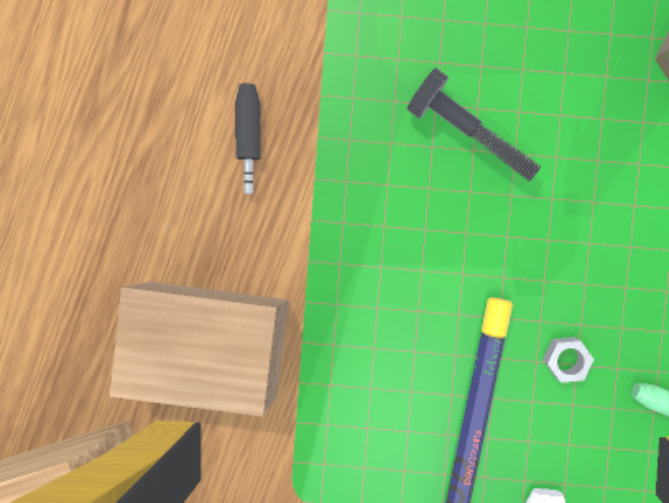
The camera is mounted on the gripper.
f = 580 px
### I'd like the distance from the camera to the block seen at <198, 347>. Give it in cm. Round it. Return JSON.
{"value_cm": 22}

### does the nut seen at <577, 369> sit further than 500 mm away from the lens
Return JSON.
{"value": false}

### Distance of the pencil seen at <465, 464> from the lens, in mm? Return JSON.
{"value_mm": 227}

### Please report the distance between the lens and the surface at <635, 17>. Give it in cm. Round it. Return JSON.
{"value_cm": 22}

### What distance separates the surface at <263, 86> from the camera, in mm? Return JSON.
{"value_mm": 241}

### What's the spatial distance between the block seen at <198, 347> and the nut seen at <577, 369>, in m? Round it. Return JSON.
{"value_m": 0.15}

